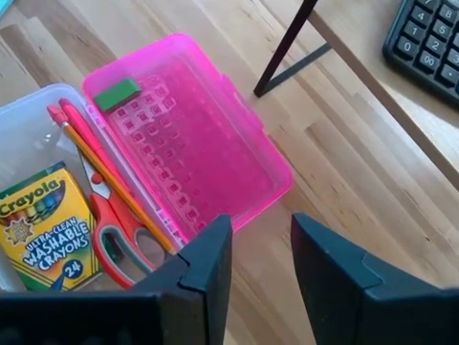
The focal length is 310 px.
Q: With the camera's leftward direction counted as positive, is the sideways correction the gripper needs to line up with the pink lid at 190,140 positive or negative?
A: Positive.
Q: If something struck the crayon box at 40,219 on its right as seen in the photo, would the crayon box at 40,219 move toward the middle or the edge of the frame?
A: The edge.
